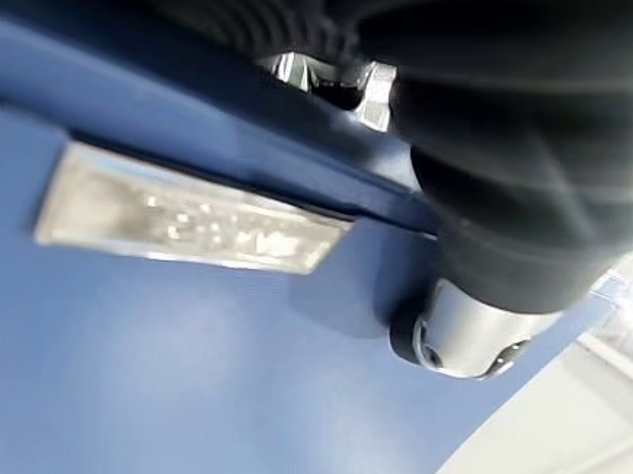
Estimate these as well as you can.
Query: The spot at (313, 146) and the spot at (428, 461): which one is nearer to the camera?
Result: The spot at (313, 146).
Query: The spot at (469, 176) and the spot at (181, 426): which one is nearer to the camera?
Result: The spot at (469, 176).
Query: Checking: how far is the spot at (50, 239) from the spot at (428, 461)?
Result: 17.0cm.
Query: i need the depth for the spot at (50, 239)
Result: 7.0cm.
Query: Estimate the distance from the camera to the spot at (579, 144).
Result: 5.6cm.
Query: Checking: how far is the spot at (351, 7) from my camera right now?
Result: 6.5cm.
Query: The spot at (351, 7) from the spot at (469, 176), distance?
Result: 2.8cm.
